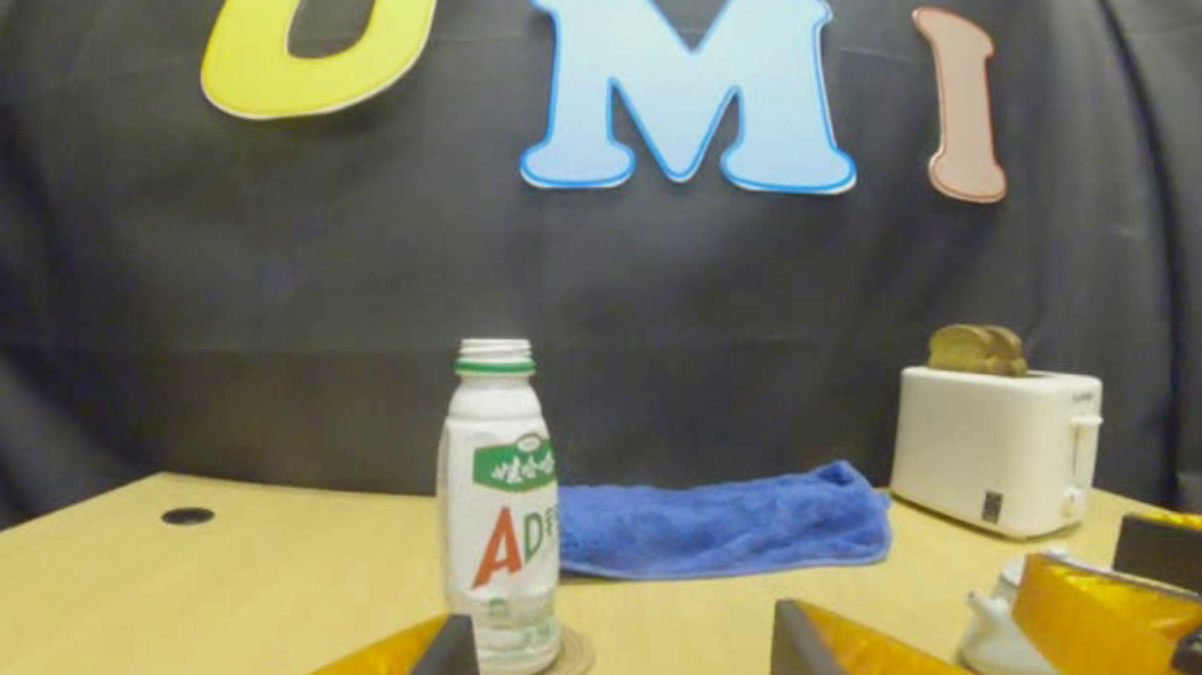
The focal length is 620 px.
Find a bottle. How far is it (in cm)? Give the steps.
Pixel: (496, 486)
Endpoints: (440, 511), (557, 506)
Size in pixels = sqrt((557 - 440)^2 + (511 - 506)^2) = 117 px
Actual size ≈ 5.6 cm
Distance from the camera = focal length * actual size / size in pixels = 620 * 5.6 / 117 = 29.7 cm
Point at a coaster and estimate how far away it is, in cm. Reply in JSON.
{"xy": [574, 662], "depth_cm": 30.8}
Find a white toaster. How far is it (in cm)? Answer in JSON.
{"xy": [1000, 432], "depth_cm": 45.2}
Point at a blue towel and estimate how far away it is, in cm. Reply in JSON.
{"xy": [801, 519], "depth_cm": 47.7}
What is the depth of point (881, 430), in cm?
62.8
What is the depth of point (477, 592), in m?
0.276
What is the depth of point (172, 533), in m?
0.451
